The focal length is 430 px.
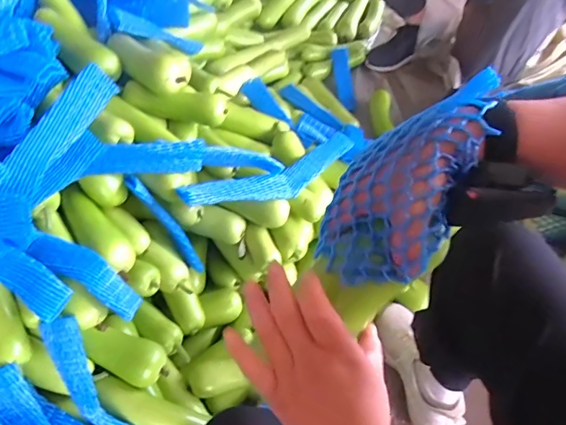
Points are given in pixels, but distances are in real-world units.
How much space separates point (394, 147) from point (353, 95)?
107.3 cm

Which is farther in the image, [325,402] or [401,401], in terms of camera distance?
[401,401]

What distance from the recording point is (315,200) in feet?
2.975

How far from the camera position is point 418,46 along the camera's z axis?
1362 millimetres

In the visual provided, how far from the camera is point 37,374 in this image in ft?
1.973

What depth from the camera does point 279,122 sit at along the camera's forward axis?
3.245 ft

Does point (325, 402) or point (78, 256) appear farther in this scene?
point (78, 256)

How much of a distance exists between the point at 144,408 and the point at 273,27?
125.0 centimetres

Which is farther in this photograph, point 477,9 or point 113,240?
point 477,9

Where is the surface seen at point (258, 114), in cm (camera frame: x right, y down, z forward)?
(-5.6, -22.4, 99.1)

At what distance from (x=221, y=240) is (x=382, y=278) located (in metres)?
0.584

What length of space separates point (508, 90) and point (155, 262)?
110.7cm

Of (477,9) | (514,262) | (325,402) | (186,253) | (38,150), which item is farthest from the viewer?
(477,9)

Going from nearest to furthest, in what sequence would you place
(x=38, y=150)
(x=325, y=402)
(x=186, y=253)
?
1. (x=325, y=402)
2. (x=38, y=150)
3. (x=186, y=253)

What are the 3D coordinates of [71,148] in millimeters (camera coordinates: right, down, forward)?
(-312, -94, 625)

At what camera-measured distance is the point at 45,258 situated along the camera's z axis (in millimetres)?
581

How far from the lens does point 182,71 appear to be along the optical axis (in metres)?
0.804

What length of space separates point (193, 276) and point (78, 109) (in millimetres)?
382

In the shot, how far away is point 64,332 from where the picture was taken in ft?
1.869

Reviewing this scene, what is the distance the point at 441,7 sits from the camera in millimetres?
1298

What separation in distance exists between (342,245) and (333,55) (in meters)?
1.155

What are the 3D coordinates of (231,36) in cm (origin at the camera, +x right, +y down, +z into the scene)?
(-15.0, -50.7, 126.1)

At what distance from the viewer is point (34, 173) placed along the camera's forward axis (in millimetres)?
574
